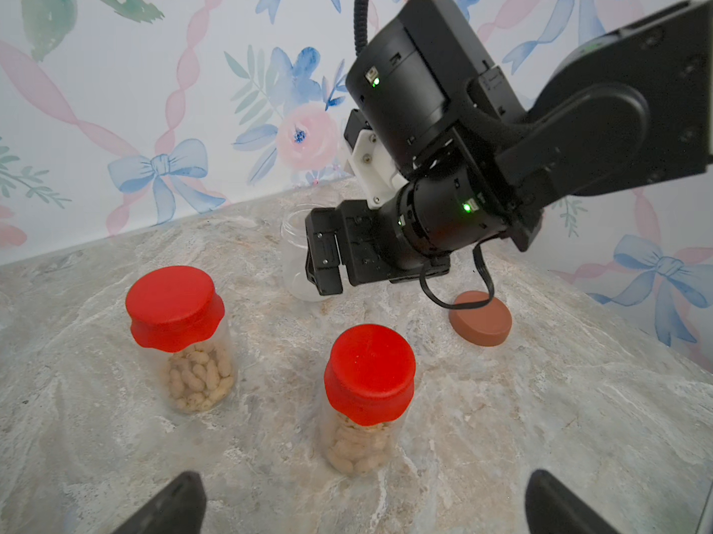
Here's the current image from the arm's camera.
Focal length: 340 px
If a push sent the jar at (173,303) sliding toward the brown lid at (481,326), which direction would it head from the camera's viewpoint, left or right?
=> right
Would pushing the brown lid at (481,326) to the right, as seen from the camera, move it toward the jar at (173,303)?
=> no
Suppose a sound pulse were emitted from the camera. Which would it hit later, the brown lid at (481,326) or the jar at (173,303)?
=> the brown lid
